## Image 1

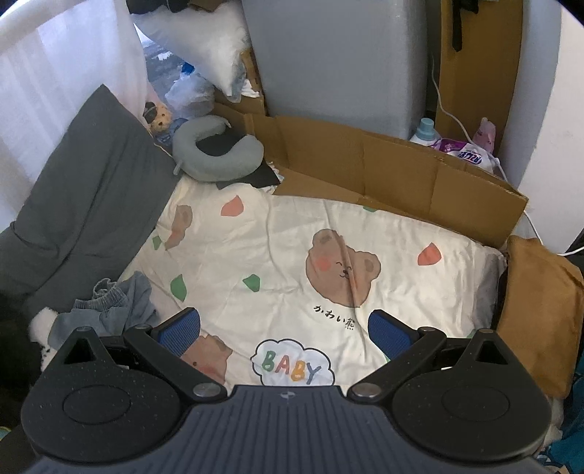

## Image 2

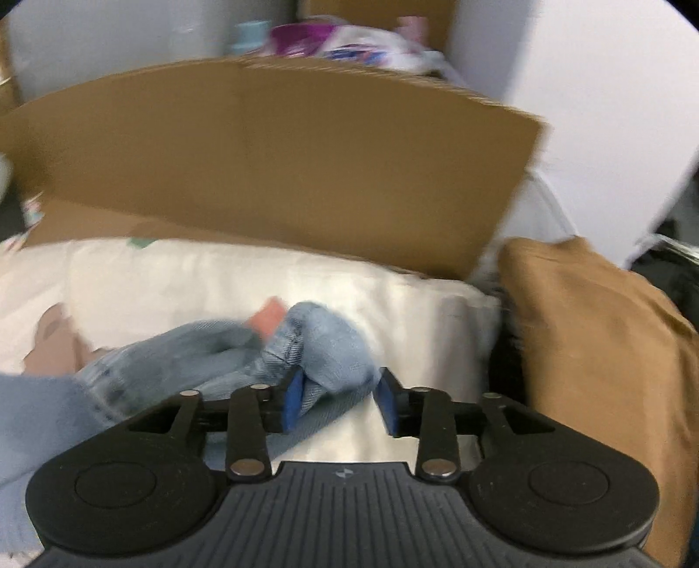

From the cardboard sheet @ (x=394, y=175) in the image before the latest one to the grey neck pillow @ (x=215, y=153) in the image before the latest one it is 55.0 cm.
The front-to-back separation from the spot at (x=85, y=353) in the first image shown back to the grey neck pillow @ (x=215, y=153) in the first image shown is 74.7 cm.
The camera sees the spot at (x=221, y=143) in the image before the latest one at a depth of 84.0 cm.
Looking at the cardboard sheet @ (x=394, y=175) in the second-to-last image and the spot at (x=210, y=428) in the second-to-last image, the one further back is the cardboard sheet @ (x=394, y=175) in the second-to-last image.
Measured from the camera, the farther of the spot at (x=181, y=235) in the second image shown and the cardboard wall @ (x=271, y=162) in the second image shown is the spot at (x=181, y=235) in the second image shown.
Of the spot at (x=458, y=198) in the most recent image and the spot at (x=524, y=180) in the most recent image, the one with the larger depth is the spot at (x=458, y=198) in the most recent image.
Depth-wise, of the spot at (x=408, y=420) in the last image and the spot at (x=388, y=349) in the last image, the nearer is the spot at (x=408, y=420) in the last image.
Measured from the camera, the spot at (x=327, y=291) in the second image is 31.5 cm away.
